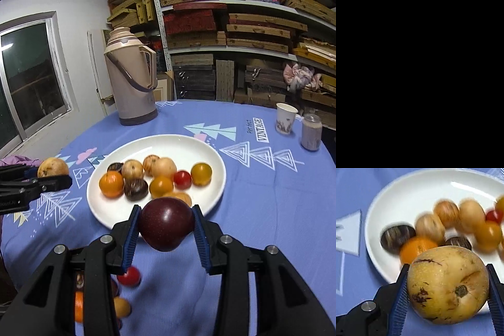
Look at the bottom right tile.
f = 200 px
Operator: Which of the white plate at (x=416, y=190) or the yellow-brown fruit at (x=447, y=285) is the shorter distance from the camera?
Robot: yellow-brown fruit
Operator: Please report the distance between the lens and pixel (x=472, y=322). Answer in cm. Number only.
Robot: 21.2
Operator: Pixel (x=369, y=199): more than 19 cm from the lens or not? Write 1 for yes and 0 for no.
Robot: 1
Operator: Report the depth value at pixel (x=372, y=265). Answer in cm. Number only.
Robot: 26.0
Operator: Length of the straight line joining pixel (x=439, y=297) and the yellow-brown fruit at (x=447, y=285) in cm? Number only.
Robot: 0.7
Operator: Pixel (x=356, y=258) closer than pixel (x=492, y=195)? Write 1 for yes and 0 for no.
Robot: 1
